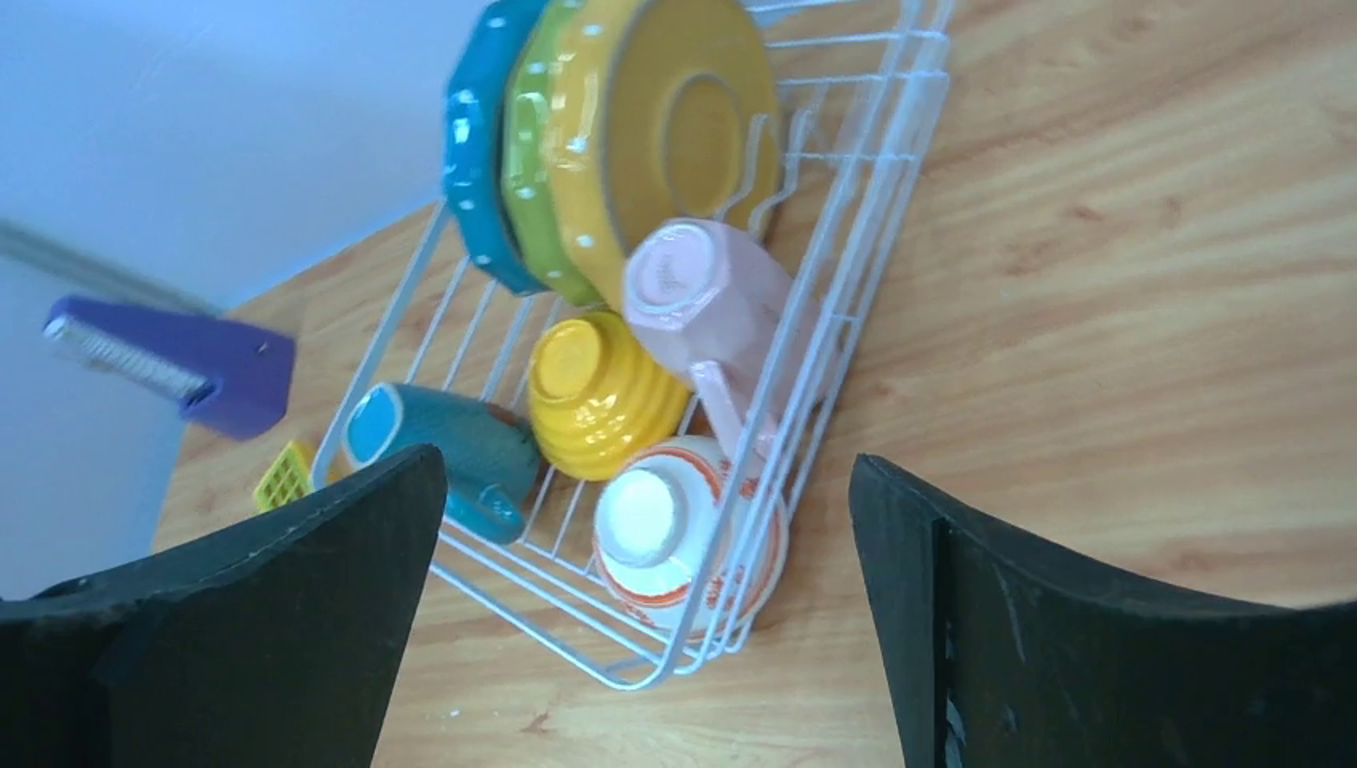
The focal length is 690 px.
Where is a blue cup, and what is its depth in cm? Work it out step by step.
Location: (407, 415)
Opposite edges: (360, 400), (530, 493)
Size in pixels = √((530 − 360)² + (493 − 400)²) = 194 px
Actual size ≈ 12.2 cm
Depth = focal length × actual size / size in pixels = 690 × 12.2 / 194 = 43.4 cm
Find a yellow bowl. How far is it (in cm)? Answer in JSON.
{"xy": [605, 399], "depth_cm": 41.0}
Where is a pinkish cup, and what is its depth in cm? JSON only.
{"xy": [704, 284], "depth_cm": 30.5}
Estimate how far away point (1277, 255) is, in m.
0.31
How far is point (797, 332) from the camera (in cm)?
32.9
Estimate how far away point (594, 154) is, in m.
0.32
